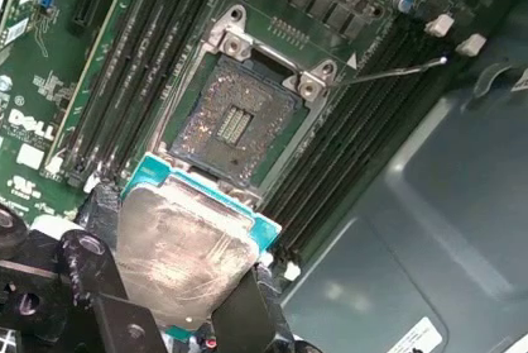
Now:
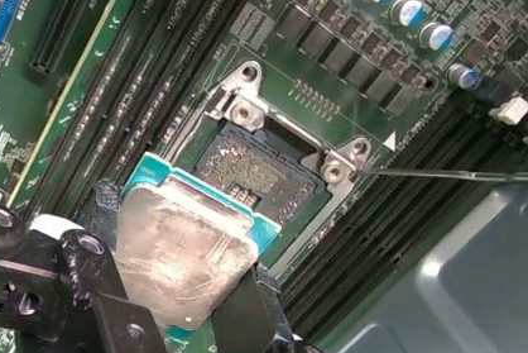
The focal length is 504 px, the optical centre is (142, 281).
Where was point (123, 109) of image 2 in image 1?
[142, 51]
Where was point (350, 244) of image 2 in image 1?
[329, 151]
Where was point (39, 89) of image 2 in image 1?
[78, 40]
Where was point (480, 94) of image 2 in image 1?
[415, 15]
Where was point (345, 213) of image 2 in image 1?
[322, 124]
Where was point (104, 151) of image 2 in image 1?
[129, 86]
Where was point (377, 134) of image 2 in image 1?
[340, 56]
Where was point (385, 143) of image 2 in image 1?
[348, 63]
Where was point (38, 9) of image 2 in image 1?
out of view
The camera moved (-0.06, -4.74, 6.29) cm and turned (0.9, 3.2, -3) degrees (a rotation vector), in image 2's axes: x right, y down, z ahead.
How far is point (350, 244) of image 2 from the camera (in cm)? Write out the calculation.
Same point in image 1: (329, 151)
Lens distortion: small
With the camera's turn undone = (329, 151) rotated by (-0.9, -3.2, 3) degrees = (303, 171)
Disparity in y = 171 - 244 = -73 px
Pixels from centre = 171 - 281 = -110 px
Depth = (focal length * move down - pixels from centre * move ahead) / disparity = (504 * (-4.74) - (-110) * 6.29) / (-73) = (-2388.96 - (-691.9)) / (-73) = -1697.06 / (-73) = 23.2 cm
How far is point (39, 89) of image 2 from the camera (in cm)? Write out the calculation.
Same point in image 1: (78, 40)
Lens distortion: small
With the camera's turn undone = (78, 40) rotated by (-0.9, -3.2, 3) degrees = (62, 44)
Disparity in y = 44 - 89 = -45 px
Pixels from centre = 44 - 281 = -237 px
Depth = (focal length * move down - pixels from centre * move ahead) / disparity = (504 * (-4.74) - (-237) * 6.29) / (-45) = (-2388.96 - (-1490.73)) / (-45) = -898.23 / (-45) = 20.0 cm
